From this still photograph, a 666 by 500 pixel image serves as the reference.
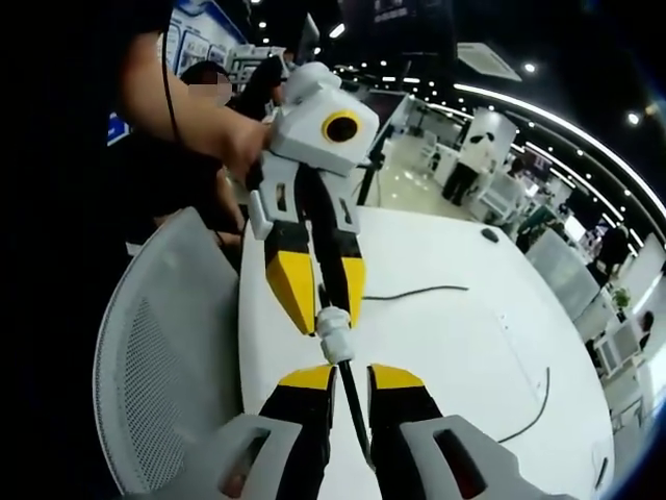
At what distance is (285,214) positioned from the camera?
5.29 inches

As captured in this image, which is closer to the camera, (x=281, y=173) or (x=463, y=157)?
(x=281, y=173)

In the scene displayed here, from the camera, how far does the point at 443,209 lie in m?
3.075

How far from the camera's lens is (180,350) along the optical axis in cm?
20.6

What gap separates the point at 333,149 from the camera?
148 mm

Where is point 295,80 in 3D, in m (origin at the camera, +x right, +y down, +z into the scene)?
(-0.039, -0.144, 0.132)

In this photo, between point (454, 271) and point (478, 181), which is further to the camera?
point (478, 181)

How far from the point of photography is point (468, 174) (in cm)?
298.8

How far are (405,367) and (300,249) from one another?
29.9cm

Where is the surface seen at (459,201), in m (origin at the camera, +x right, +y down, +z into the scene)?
(1.991, -0.987, 3.308)

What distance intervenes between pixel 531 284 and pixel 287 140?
38.33 inches

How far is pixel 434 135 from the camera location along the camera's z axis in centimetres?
380.6

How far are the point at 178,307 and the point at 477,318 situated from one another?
58.7 centimetres

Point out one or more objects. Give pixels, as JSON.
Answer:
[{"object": "mesh chair", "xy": [157, 355]}]

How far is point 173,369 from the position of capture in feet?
0.597

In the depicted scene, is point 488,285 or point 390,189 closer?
point 488,285

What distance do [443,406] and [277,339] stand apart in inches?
11.67

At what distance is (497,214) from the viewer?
238.1 centimetres
